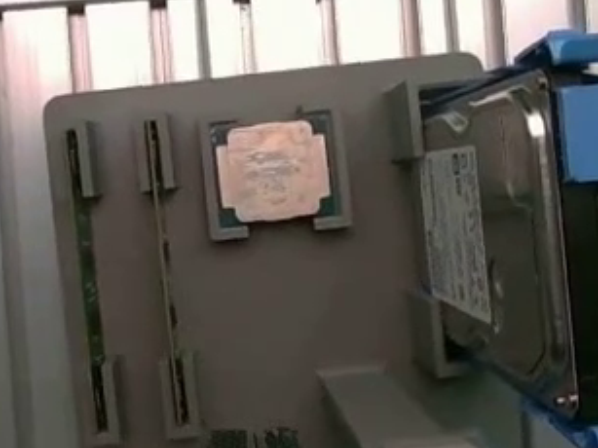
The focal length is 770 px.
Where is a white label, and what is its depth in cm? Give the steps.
Position in the image: (448, 172)
Opposite edges: (446, 150), (461, 309)
Size in pixels = √((461 - 446)² + (309 - 150)²) = 160 px
Physical size ≈ 6.1 cm
Depth = focal length × physical size / size in pixels = 770 × 6.1 / 160 = 29.4 cm
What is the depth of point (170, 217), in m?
0.359
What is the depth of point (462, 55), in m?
0.361
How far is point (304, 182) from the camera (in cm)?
34.6
